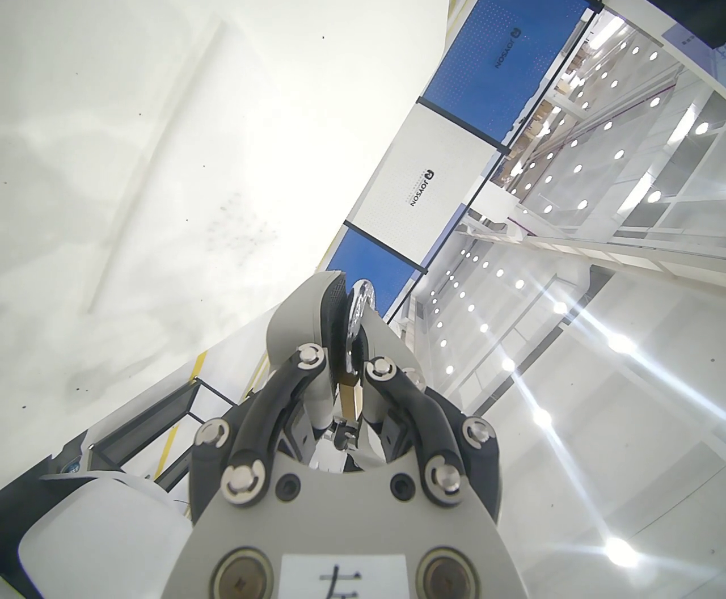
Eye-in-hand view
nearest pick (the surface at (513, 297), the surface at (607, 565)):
The surface at (607, 565)
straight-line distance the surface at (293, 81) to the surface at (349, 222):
10.2 ft
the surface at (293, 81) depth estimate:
0.7 ft
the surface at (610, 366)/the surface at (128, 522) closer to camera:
The surface at (128, 522)
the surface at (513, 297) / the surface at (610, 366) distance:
10.8 ft
